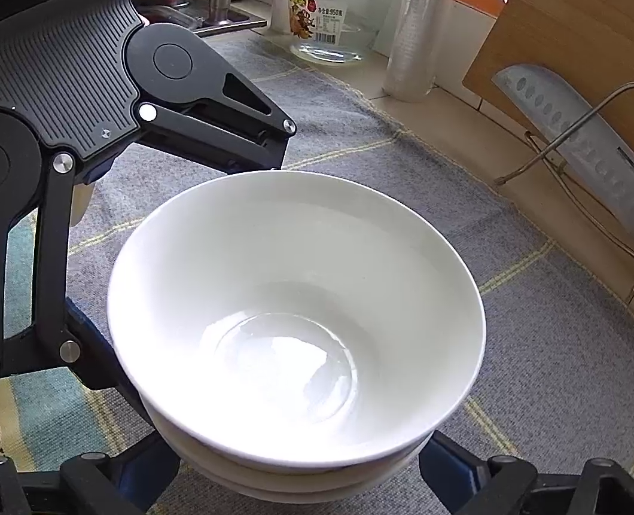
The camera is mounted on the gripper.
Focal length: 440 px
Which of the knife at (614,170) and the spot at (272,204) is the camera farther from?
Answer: It would be the knife at (614,170).
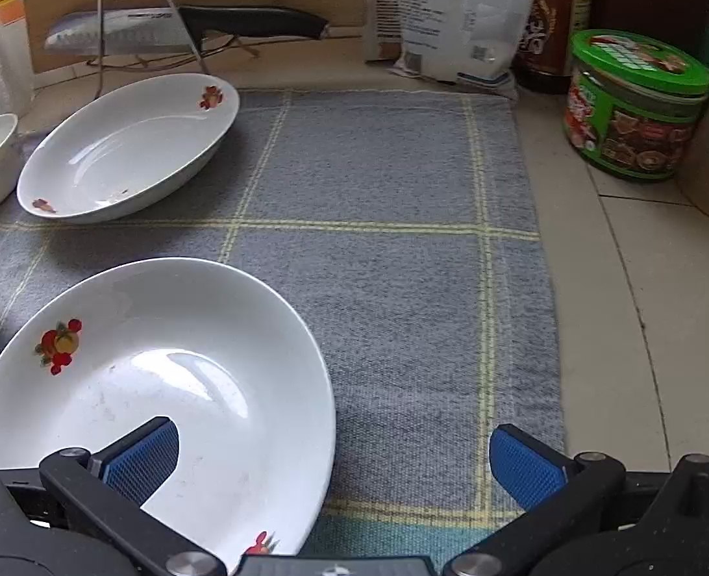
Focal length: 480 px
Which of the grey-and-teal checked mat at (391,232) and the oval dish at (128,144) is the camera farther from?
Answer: It would be the oval dish.
